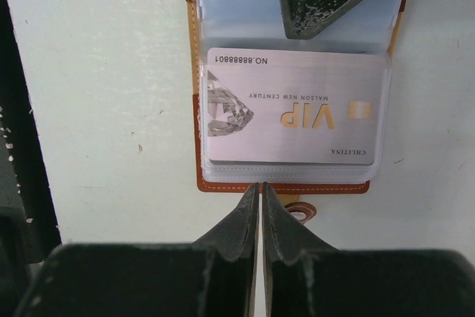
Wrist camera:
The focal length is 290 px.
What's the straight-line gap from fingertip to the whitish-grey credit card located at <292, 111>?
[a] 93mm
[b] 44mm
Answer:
[b] 44mm
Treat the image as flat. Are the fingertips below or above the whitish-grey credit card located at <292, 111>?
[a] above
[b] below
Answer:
[b] below
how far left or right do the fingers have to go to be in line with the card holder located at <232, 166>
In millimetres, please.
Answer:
Left: 14mm.
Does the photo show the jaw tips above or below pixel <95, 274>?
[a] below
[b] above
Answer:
[b] above
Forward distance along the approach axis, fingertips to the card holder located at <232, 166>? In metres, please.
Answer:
0.008m.
